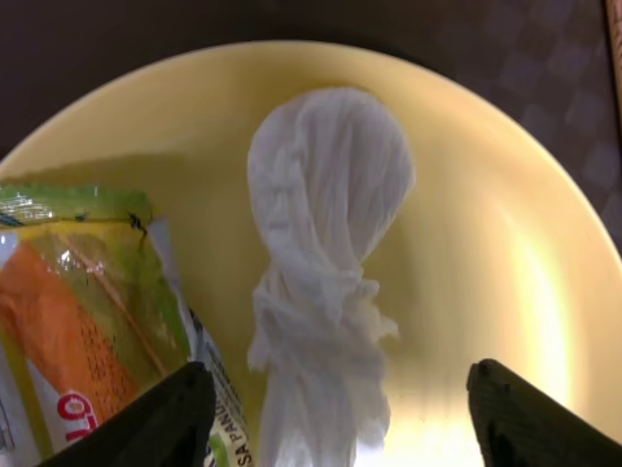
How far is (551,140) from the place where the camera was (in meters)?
0.13

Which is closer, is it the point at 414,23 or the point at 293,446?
the point at 293,446

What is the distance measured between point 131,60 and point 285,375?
0.10 metres

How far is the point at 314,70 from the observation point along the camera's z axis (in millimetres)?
112

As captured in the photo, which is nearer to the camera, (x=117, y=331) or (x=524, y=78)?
(x=117, y=331)

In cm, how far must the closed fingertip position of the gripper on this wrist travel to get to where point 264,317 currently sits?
2.5

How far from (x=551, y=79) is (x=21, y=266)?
0.16m

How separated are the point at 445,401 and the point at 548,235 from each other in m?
0.06

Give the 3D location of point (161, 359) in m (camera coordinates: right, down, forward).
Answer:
(-0.038, 0.032, 0.110)

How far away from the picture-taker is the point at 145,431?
0.226 feet

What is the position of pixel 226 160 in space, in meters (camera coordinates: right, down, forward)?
(-0.024, -0.021, 0.122)

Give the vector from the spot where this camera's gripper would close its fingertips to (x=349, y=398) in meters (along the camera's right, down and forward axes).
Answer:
(0.005, 0.008, 0.011)

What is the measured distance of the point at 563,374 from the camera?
11.8 centimetres

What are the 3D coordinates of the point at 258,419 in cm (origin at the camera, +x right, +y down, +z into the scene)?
(-1.5, 5.2, 11.9)

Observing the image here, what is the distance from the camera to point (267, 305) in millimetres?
109

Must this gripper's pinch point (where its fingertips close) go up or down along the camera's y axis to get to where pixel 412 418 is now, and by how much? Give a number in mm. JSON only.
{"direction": "down", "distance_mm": 21}

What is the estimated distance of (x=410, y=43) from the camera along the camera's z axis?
5.08 inches

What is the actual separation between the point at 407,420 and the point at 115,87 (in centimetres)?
12.0

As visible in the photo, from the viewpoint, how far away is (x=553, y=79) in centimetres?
13.0

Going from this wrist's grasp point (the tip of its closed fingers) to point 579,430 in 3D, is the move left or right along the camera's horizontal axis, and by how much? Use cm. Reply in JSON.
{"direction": "right", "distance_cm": 3.5}

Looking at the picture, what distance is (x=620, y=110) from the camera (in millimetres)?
130

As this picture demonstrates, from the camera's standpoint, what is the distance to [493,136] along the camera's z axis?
0.362 feet

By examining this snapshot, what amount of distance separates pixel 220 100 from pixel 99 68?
4.2cm

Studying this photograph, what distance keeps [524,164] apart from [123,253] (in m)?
0.11
